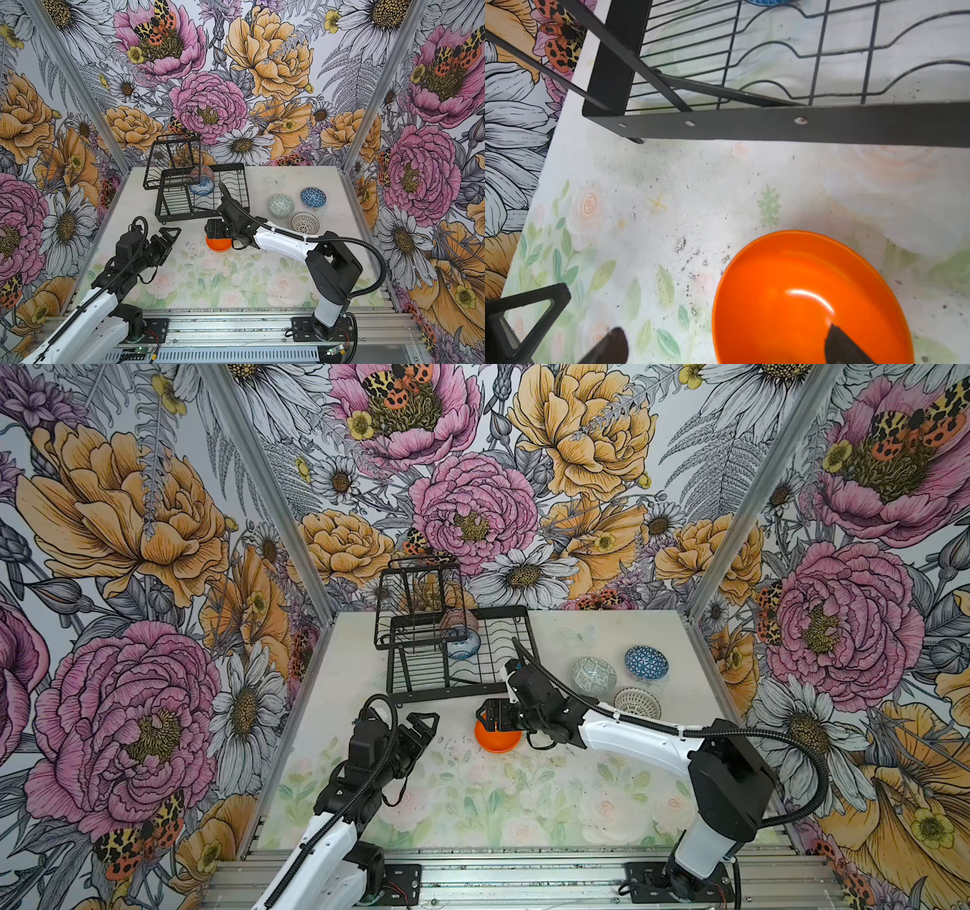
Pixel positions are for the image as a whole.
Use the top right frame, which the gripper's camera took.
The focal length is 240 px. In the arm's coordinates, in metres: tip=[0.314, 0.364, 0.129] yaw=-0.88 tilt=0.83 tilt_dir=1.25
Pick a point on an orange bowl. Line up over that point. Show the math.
Orange bowl: at (808, 310)
Spot straight below the gripper: (797, 298)
Offset right in the picture ≈ 0.008 m
Offset up in the picture ≈ -0.008 m
Picture right, in the arm's axes = (cos(yaw), sin(yaw)) = (cos(-0.88), sin(-0.88)) = (0.637, -0.771)
Picture up, in the arm's axes = (-sin(yaw), cos(yaw)) = (0.771, 0.637)
Move = offset right × picture right + offset up × picture up = 0.008 × (0.637, -0.771) + (-0.008) × (0.771, 0.637) = (-0.001, -0.011) m
Goal = tip + move = (0.314, 0.364) + (-0.001, -0.011) = (0.313, 0.353) m
Length of the move = √((-0.001)² + (-0.011)²) = 0.011 m
Lined up already (within 0.02 m)? 0.011 < 0.02, so yes
